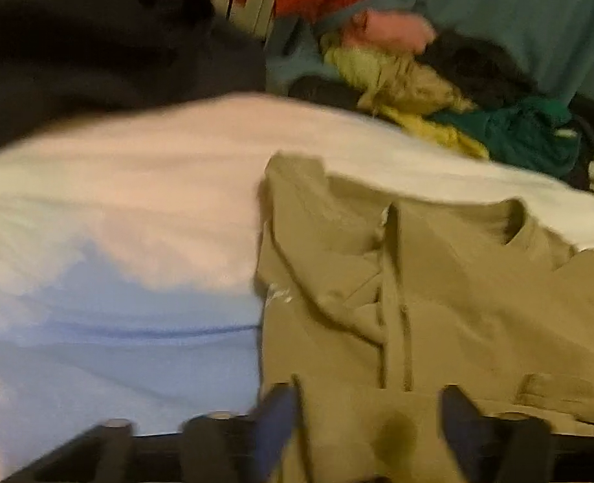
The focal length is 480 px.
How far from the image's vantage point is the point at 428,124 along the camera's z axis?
1034 millimetres

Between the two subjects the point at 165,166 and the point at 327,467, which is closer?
the point at 327,467

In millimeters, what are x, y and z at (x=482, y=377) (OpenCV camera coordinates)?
(90, 67, 217)

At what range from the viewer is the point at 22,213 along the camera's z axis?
0.245 m

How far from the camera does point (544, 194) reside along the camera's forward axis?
46.1cm

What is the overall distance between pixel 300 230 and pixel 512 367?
0.141 m

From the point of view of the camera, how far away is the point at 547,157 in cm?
101.8

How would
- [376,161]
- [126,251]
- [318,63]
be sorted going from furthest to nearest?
[318,63]
[376,161]
[126,251]

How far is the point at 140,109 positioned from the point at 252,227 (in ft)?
0.443

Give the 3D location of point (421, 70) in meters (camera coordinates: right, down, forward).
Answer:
(0.290, -0.419, 1.090)

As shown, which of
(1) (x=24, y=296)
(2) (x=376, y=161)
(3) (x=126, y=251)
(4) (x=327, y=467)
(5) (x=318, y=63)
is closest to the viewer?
(4) (x=327, y=467)

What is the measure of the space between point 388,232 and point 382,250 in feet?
0.037

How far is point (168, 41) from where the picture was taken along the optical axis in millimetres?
318

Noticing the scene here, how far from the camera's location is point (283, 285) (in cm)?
25.1

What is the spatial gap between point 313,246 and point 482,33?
1329 millimetres

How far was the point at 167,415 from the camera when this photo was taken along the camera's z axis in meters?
0.185

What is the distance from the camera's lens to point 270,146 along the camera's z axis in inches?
14.75

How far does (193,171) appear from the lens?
0.321 metres

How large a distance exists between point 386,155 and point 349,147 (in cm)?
3.6

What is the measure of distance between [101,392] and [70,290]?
61mm

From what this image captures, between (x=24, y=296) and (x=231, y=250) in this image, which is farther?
(x=231, y=250)

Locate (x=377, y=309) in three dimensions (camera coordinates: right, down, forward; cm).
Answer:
(4.1, 3.4, 23.9)

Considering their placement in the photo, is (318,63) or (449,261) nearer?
(449,261)
